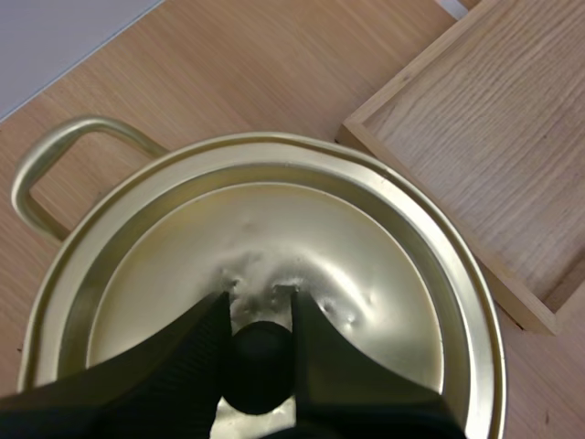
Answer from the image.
Point (222,201) lies at roughly 14 centimetres from the camera.
Relative to the camera, point (271,324) sits at a depth of 12 centimetres.
Seen from the camera, point (153,194) lies at a depth of 14 centimetres.
In this image, the depth of point (332,302) is roughly 13 centimetres.
Looking at point (198,267) and point (129,379), the camera sits closer to point (129,379).
Measured in 3D, the distance from point (103,236) to point (332,302) is 9 centimetres.
